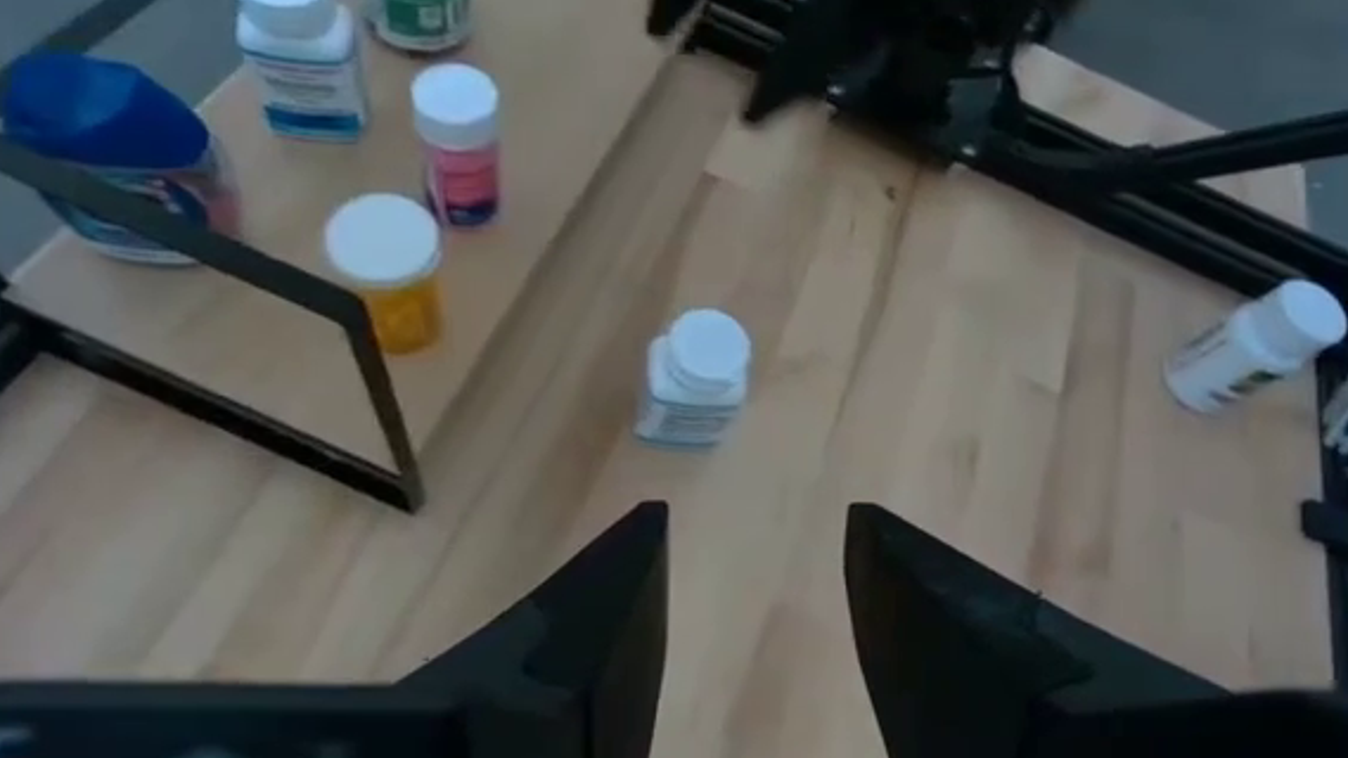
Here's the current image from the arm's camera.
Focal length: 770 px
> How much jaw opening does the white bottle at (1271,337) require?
About 5.0 centimeters
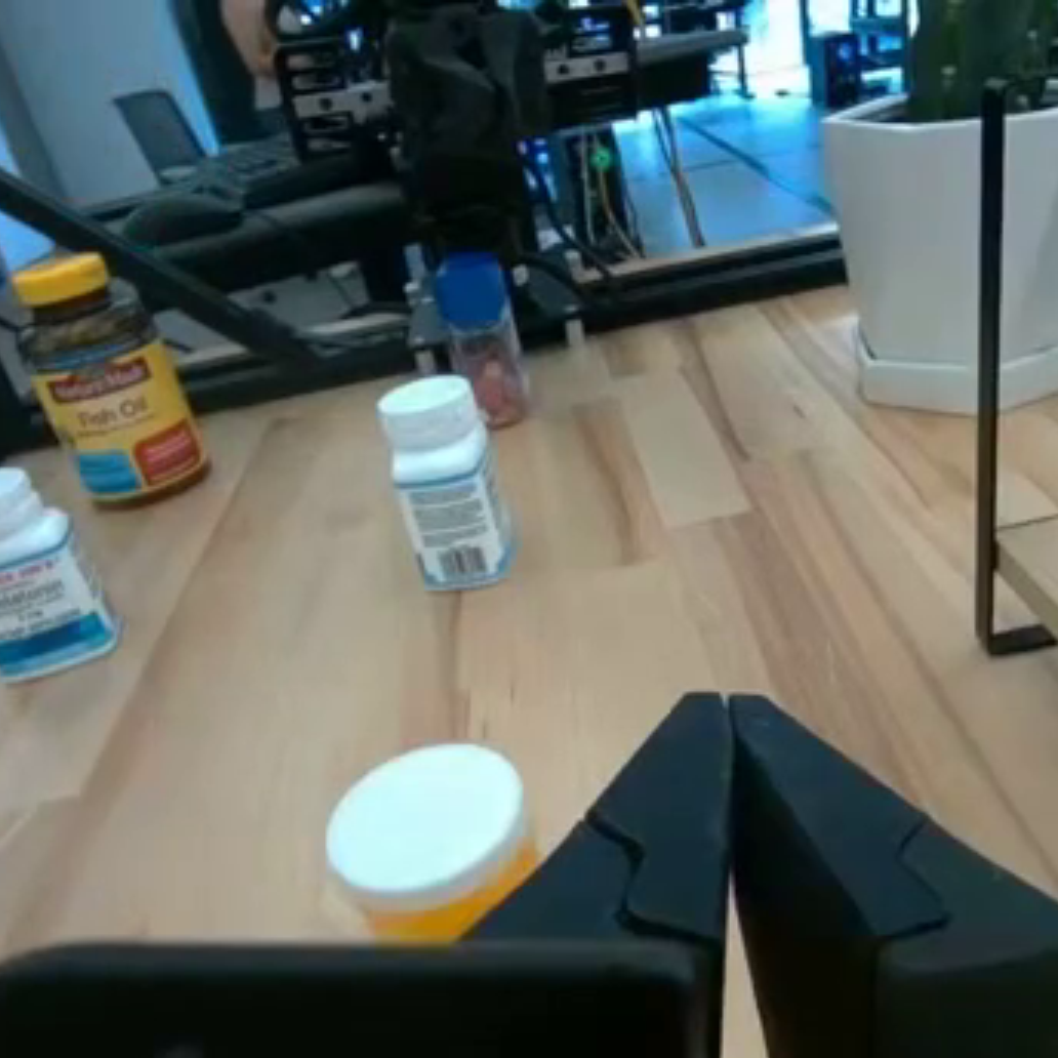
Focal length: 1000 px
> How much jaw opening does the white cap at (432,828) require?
About 4.3 centimeters
